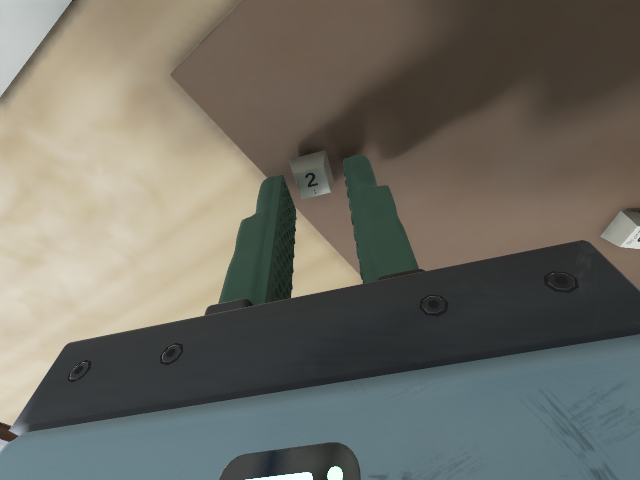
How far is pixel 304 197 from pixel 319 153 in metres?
0.021

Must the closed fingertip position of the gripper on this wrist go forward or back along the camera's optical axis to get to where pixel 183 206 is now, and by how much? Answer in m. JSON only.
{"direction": "forward", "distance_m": 0.032}

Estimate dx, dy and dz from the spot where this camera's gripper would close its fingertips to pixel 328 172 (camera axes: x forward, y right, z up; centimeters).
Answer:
(0.6, 0.5, 0.7)

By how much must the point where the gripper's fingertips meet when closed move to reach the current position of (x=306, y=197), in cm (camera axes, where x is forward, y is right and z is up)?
(0.8, -0.6, -0.4)

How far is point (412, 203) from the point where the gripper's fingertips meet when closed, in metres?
0.055

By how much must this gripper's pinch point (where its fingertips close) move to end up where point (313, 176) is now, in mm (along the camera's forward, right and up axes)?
(1, -2, 4)

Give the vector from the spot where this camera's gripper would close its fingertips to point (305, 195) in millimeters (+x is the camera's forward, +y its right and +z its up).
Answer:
(7, -6, -3)

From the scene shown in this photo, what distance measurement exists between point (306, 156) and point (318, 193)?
0.059 ft

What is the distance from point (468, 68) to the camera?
0.452 feet

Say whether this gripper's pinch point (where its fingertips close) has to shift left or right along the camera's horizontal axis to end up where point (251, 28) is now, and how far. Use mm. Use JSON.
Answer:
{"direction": "left", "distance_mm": 25}

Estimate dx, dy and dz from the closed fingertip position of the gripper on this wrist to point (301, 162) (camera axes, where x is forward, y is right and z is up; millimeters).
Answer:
(4, -8, 11)

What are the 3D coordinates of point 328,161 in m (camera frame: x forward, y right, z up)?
(0.160, 0.004, 0.037)

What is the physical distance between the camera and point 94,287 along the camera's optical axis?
0.218 meters

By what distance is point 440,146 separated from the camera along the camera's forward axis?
0.158 metres

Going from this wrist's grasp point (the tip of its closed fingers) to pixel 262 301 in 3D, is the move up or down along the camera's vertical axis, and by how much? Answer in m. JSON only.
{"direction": "down", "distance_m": 0.040}

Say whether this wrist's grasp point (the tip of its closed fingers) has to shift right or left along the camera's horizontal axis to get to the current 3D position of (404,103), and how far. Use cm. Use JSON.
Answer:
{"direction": "right", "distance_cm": 3.7}

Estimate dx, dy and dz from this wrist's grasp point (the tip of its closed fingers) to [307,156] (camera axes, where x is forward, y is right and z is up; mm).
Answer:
(6, -5, 15)

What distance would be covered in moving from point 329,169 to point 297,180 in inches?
0.68

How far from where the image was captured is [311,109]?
0.479ft

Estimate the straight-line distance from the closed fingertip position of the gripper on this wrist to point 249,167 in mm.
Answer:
42
